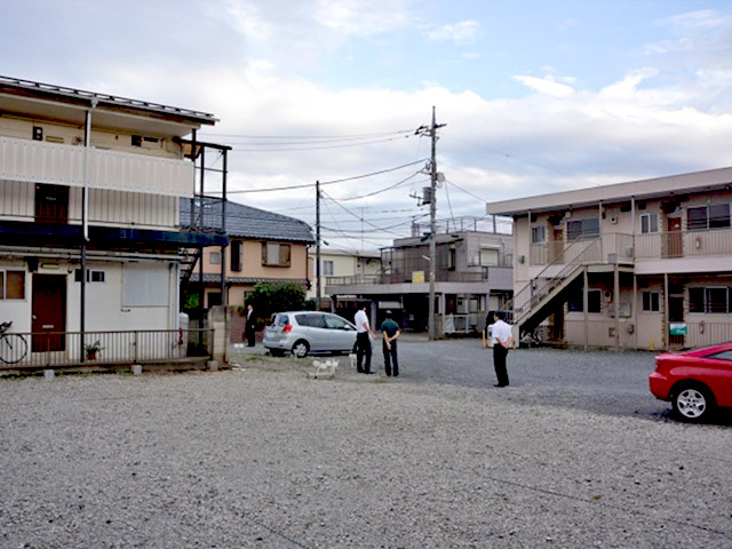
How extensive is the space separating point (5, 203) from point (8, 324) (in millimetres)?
3034

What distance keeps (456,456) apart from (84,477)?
4034 mm

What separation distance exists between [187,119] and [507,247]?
1106 inches

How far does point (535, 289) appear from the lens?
29.7 meters

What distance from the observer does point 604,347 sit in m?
26.6

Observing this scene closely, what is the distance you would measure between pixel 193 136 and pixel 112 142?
2263mm

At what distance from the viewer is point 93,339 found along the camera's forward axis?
58.6 feet

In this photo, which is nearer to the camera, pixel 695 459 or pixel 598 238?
pixel 695 459

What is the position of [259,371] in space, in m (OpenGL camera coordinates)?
(-2.79, -2.52, -18.42)

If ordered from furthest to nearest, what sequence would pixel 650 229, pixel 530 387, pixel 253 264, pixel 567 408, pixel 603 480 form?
pixel 253 264 → pixel 650 229 → pixel 530 387 → pixel 567 408 → pixel 603 480

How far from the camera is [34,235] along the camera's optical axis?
1688 cm

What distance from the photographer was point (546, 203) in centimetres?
2861

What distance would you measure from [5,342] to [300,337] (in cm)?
851

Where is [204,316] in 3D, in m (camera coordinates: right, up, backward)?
(-4.80, -1.24, -20.97)

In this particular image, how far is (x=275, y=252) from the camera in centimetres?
3975

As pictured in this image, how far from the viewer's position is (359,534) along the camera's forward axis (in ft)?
18.0

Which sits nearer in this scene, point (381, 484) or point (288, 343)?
point (381, 484)

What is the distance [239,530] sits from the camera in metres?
5.59

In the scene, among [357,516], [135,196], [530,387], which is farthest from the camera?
[135,196]

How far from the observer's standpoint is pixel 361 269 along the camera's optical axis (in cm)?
5388

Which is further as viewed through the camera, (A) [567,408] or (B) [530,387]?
(B) [530,387]

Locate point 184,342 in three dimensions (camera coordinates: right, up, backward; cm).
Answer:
(-493, -185, -1923)

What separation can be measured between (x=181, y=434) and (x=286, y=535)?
4519 millimetres
